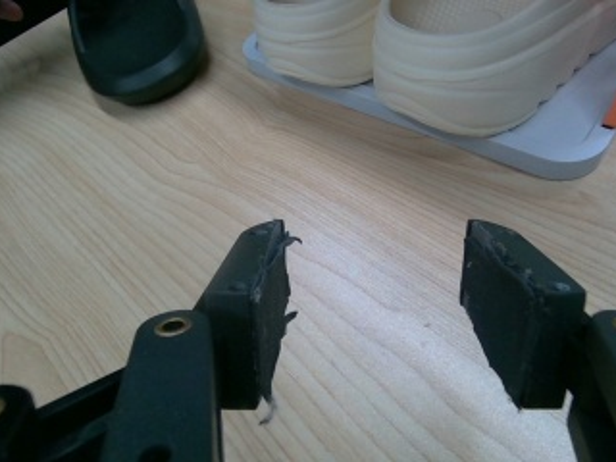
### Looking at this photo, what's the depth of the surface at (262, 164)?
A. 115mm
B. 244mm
B.

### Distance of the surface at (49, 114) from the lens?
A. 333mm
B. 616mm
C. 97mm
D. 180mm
A.

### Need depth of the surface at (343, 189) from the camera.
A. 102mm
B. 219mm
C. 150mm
B.

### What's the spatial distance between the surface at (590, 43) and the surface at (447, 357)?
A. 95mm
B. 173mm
B.

